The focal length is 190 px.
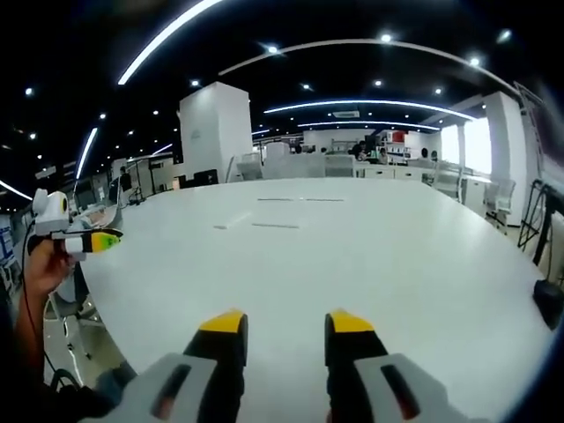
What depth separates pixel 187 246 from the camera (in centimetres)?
33.0

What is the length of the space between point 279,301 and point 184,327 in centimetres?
10.3

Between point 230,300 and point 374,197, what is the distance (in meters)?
0.553

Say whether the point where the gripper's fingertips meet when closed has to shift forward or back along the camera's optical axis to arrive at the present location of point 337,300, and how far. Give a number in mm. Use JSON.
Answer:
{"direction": "forward", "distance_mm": 44}

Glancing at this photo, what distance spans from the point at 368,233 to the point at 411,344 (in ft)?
0.769

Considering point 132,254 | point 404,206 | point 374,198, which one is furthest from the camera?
point 374,198

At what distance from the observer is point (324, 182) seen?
93.5cm

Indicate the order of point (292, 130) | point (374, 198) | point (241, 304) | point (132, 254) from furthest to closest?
point (292, 130) → point (374, 198) → point (132, 254) → point (241, 304)

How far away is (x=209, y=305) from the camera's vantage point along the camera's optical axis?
0.586 feet

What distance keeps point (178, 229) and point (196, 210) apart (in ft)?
0.695

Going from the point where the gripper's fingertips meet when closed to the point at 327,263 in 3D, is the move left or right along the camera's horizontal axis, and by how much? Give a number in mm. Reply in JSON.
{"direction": "right", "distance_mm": 47}

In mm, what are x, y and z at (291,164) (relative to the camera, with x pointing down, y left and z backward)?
(-441, -54, -1327)

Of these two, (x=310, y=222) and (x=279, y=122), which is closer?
(x=310, y=222)

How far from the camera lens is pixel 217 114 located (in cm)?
253.0

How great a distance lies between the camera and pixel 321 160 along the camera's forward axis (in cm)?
126.2

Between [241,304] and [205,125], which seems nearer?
[241,304]

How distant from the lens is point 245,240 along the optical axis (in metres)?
0.339

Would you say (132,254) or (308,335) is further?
(132,254)

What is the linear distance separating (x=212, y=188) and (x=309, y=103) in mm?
4607

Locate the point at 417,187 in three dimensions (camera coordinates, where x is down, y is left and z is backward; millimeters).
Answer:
(-185, -668, -748)

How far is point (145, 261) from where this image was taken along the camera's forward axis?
0.277m

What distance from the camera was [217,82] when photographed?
91.01 inches

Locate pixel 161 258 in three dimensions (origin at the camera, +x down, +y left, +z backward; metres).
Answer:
(0.063, 0.224, -0.285)

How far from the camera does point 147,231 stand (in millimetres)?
451

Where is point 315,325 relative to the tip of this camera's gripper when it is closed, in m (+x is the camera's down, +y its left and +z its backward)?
(0.035, -0.016, -0.019)

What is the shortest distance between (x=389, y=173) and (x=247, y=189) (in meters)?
2.001

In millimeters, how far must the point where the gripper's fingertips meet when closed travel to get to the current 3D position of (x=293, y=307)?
51
